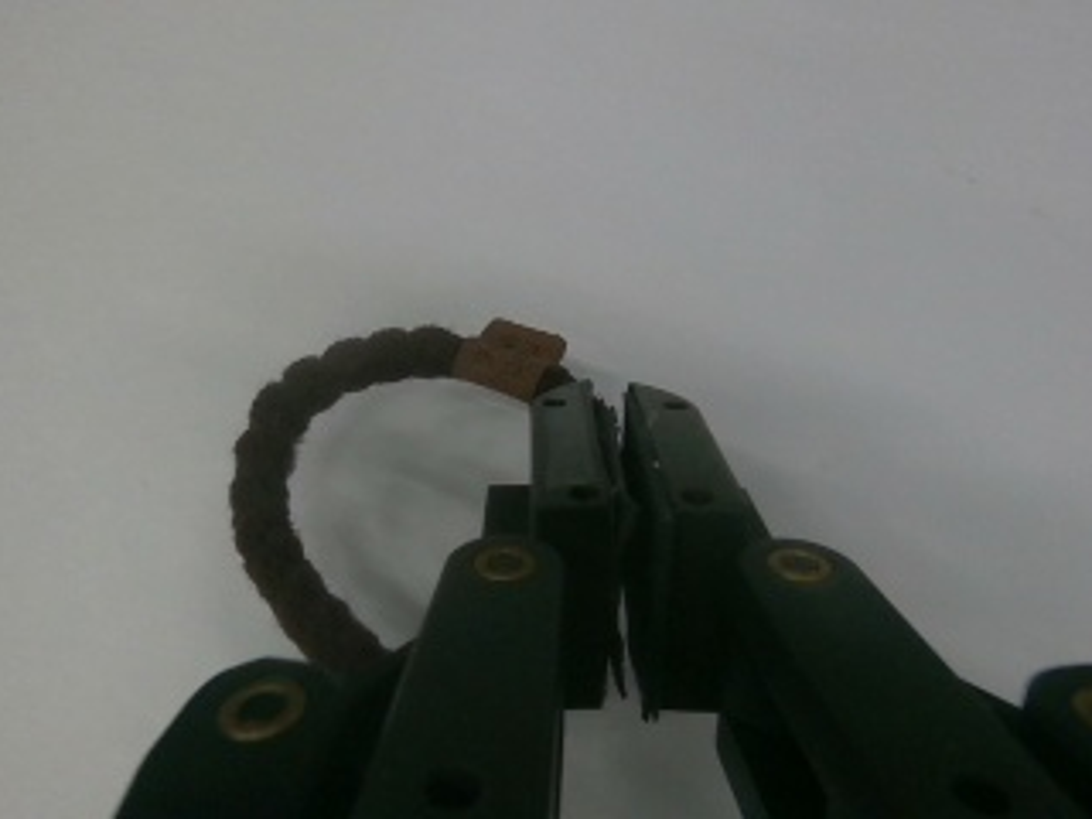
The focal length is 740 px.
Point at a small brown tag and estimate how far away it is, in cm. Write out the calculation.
Pixel: (513, 353)
Edge pixels: (465, 341), (545, 370)
Span in pixels = √((545 − 465)² + (370 − 341)²) = 85 px
Actual span ≈ 1.1 cm
Distance = focal length × actual span / span in pixels = 740 × 1.1 / 85 = 9.6 cm
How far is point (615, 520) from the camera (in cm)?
8.1
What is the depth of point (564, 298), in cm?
15.6
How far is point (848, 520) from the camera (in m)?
0.135
